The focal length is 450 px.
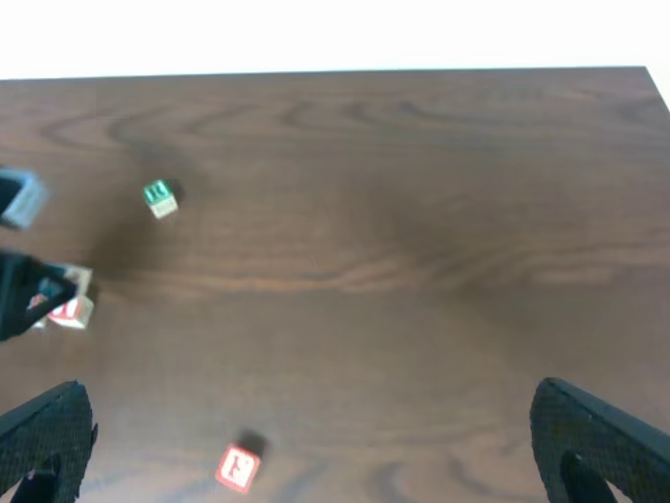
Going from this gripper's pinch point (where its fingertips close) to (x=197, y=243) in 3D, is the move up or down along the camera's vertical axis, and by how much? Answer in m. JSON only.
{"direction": "up", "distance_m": 0.044}

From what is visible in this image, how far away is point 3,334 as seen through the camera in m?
0.32

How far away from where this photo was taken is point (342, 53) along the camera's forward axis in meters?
0.67

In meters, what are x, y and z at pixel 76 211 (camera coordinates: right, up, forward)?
(-0.324, 0.050, 0.543)

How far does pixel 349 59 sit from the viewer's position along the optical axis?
673 millimetres

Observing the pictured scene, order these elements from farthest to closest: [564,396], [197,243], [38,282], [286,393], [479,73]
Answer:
[479,73], [197,243], [286,393], [38,282], [564,396]

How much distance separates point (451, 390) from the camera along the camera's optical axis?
1.588 feet

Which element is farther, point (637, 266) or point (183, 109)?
point (183, 109)

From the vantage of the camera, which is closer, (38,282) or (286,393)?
(38,282)

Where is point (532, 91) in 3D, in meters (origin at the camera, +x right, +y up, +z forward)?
(0.290, 0.236, 0.685)

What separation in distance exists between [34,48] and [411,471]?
72.3 cm

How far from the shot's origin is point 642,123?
2.197 ft

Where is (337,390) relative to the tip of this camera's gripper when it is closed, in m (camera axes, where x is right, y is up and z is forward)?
(0.008, -0.111, 0.380)

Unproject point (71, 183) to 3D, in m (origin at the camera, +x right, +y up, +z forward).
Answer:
(-0.340, 0.087, 0.559)

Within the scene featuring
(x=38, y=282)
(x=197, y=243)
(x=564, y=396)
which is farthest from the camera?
(x=197, y=243)

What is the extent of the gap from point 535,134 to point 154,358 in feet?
1.88

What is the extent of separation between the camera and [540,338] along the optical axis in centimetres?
51.6

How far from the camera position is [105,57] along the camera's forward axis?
63.0 centimetres

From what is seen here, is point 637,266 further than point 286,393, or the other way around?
point 637,266

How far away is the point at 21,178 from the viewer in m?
0.33

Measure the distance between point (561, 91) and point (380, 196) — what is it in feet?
1.12

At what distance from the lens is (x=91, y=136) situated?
23.42 inches

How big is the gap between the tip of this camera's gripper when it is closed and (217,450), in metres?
0.40

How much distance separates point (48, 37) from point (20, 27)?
34 millimetres

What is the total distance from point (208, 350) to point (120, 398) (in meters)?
0.10

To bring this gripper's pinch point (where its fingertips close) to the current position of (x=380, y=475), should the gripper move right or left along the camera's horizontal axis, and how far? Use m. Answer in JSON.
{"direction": "right", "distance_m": 0.050}

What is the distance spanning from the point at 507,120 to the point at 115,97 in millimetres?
561
